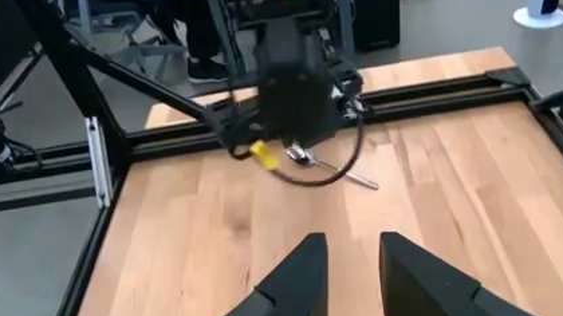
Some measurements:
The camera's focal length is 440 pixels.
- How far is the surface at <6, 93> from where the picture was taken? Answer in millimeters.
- About 3261 mm
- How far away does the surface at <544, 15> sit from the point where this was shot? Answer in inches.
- About 104.8 in
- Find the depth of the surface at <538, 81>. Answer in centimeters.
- About 219.7 cm
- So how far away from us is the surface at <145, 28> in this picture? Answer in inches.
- About 104.4 in
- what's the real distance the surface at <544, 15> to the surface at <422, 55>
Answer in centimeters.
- About 86.3 cm
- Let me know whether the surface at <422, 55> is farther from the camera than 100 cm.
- Yep
